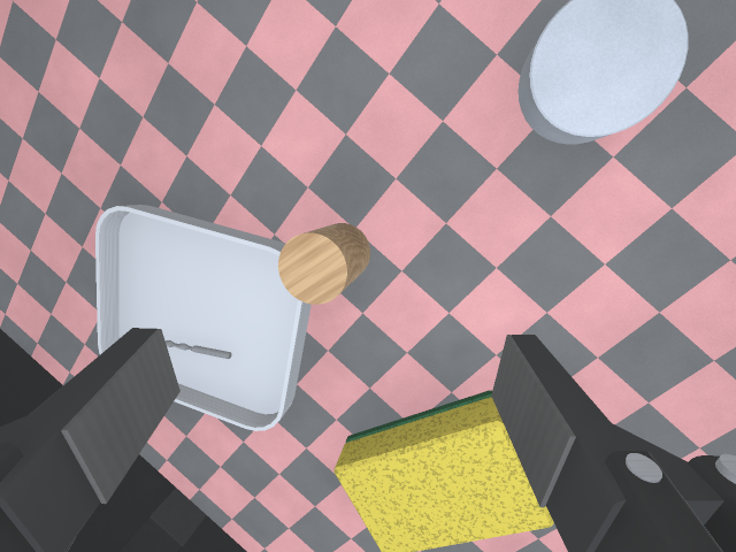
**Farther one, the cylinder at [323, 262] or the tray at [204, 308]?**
the tray

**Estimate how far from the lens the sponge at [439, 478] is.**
about 18.6 centimetres

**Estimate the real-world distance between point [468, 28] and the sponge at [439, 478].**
about 23.2 centimetres

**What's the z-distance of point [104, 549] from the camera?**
about 179.5 centimetres

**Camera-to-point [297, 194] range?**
about 19.8 centimetres

